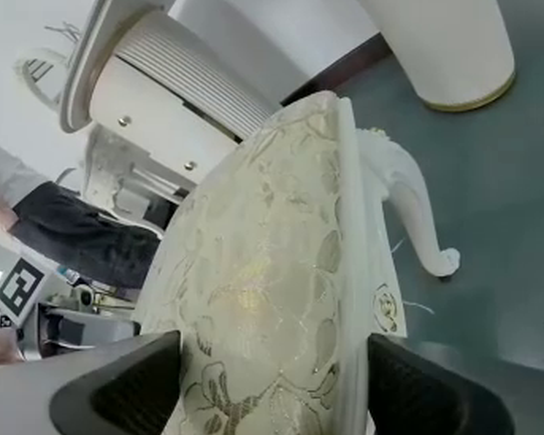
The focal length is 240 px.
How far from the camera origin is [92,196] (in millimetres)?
1280

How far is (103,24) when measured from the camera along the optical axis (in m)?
0.354

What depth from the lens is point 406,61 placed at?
46.1cm

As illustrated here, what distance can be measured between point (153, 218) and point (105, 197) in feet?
1.771

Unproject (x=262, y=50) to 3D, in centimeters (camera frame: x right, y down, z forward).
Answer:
(-3.8, -64.9, 82.0)

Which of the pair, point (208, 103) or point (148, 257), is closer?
point (208, 103)

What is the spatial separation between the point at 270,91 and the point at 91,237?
894 mm

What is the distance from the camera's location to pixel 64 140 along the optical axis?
1.288 meters

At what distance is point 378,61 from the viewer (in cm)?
78.2

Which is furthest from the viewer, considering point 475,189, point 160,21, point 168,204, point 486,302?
point 168,204

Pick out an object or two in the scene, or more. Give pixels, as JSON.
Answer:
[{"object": "cushion", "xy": [254, 343]}]

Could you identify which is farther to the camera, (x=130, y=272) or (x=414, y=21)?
(x=130, y=272)

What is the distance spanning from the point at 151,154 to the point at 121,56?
0.925ft

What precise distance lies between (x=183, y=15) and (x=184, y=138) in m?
0.553

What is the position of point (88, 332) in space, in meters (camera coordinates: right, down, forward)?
(-0.144, 0.090, 0.150)

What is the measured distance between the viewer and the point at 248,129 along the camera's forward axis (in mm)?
641

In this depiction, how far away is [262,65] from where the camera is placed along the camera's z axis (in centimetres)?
88.1

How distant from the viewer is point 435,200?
1.430ft
